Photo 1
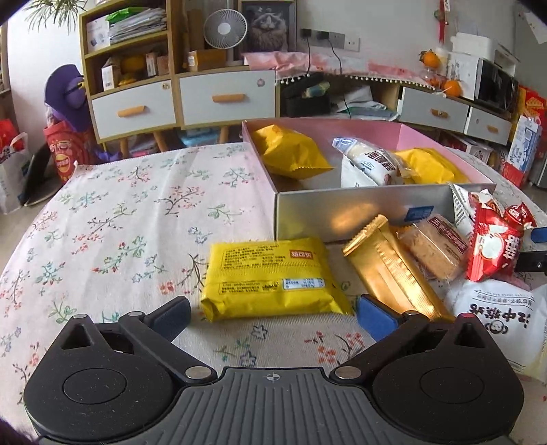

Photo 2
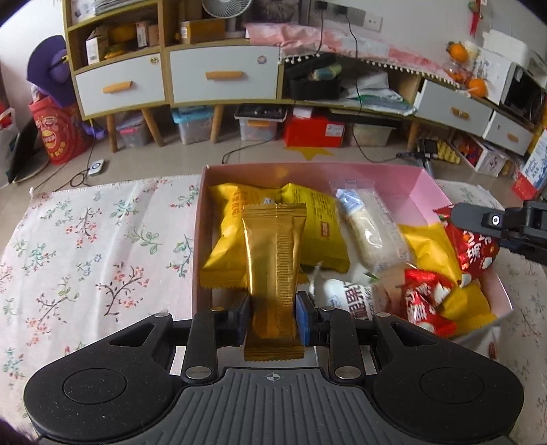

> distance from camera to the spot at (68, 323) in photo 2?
16.0 centimetres.
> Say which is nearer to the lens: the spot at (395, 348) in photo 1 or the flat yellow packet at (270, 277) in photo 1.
The spot at (395, 348) in photo 1.
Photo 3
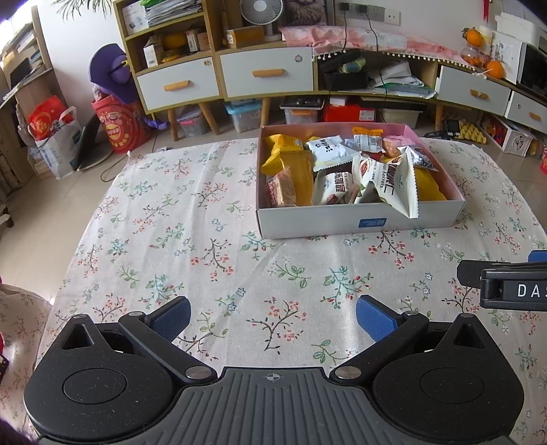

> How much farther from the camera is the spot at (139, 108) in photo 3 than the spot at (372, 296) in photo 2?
92.9 centimetres.
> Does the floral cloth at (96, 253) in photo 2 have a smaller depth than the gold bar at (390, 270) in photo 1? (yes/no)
No.
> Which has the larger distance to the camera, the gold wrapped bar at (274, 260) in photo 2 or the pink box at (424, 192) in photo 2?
The pink box.
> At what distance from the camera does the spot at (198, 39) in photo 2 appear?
60.5 centimetres.
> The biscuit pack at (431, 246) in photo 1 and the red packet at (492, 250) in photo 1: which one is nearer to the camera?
The red packet.
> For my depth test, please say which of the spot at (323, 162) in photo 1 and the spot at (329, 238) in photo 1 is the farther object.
The spot at (323, 162) in photo 1.
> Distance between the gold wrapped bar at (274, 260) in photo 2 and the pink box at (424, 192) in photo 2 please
23.0 centimetres.
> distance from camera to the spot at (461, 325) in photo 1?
7.4 centimetres.
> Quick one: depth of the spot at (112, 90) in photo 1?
72.6 centimetres.
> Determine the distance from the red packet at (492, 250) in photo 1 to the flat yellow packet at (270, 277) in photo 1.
13.3 centimetres.
